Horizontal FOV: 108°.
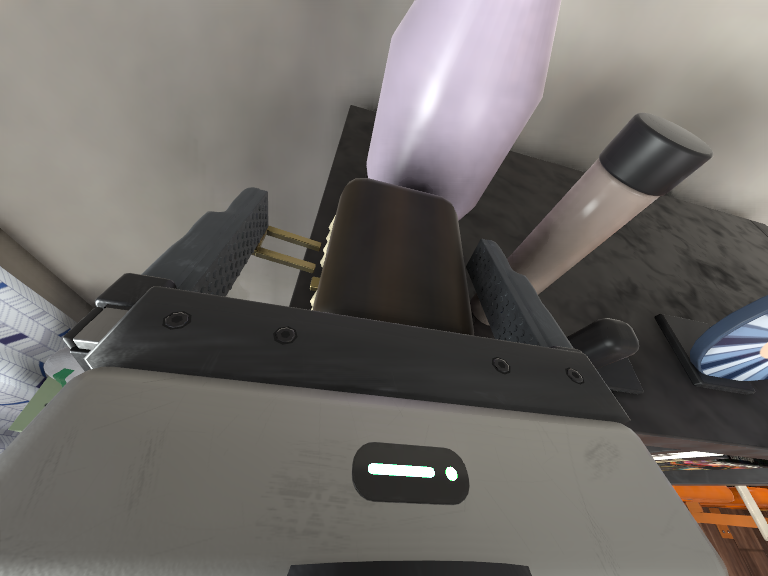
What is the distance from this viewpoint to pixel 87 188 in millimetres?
567

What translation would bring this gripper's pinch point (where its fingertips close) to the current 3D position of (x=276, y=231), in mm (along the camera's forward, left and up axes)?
(1, 54, 1)

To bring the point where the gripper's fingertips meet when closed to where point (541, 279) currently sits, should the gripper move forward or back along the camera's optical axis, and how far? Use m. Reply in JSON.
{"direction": "forward", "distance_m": 0.027}

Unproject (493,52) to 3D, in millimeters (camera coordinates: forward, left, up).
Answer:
(137, -54, 115)

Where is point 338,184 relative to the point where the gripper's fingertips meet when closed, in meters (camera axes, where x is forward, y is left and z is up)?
(0.135, 0.043, 0.076)

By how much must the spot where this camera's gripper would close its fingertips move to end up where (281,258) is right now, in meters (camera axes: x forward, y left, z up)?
(-0.007, 0.049, -0.015)

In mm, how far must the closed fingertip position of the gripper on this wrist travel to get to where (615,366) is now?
226

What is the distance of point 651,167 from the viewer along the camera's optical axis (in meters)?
0.12

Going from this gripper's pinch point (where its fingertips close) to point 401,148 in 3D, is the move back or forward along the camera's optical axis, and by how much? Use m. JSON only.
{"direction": "forward", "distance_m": 0.031}

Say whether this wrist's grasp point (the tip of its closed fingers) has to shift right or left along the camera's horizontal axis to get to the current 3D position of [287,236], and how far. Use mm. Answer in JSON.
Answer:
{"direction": "left", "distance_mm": 49}

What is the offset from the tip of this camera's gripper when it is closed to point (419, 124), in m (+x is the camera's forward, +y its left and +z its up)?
(0.015, -0.025, 0.067)

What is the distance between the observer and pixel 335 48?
36.3cm

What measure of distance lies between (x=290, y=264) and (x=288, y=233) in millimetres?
20

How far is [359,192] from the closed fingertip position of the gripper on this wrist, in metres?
0.03

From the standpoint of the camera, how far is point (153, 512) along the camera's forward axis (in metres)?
0.03

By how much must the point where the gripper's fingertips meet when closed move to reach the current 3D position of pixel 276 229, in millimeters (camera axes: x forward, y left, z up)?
(2, 54, 2)

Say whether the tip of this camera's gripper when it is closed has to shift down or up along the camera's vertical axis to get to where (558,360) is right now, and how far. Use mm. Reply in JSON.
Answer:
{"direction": "down", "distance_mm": 49}

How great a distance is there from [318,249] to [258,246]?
0.03 meters

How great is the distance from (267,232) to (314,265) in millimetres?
31

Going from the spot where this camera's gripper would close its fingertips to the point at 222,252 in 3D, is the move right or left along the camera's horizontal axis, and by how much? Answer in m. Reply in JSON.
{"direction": "left", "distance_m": 0.051}
